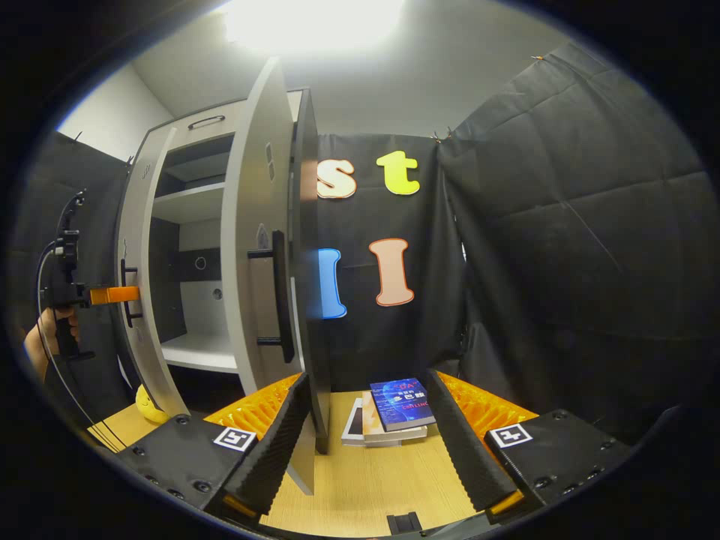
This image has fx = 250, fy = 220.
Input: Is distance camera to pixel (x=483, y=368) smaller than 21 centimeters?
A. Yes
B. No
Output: B
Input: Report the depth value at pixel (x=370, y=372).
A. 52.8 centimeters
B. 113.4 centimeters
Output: A
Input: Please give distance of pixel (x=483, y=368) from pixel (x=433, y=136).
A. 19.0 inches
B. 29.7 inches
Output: B
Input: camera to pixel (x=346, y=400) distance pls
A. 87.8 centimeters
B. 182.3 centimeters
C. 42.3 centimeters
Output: C
